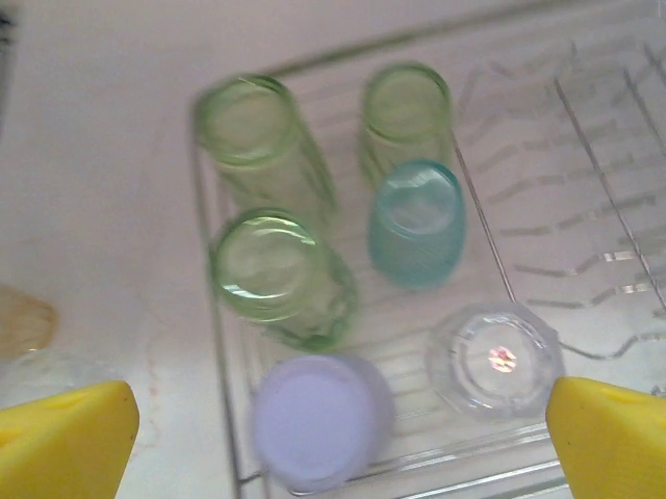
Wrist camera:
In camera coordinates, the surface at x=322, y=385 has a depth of 19.6 centimetres.
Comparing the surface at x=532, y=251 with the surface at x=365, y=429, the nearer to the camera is the surface at x=365, y=429.
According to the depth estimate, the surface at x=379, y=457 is 32.3 centimetres from the camera.
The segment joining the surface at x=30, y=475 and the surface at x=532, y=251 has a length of 37.3 centimetres.
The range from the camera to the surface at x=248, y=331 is 36.6 centimetres.
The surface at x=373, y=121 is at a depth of 28.6 centimetres.
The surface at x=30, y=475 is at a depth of 6.4 centimetres.
